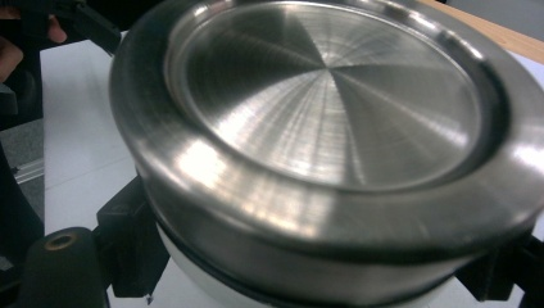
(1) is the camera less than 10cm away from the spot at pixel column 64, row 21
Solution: No.
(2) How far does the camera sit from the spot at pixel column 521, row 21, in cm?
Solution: Around 132.0cm.
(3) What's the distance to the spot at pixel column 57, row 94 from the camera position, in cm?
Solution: 31.0cm, roughly.
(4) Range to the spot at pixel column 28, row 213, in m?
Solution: Roughly 0.380m from the viewpoint.
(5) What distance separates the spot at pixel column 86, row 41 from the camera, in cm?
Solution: The camera is 38.2cm from the spot at pixel column 86, row 41.
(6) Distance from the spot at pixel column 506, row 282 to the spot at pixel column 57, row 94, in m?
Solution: 0.397m
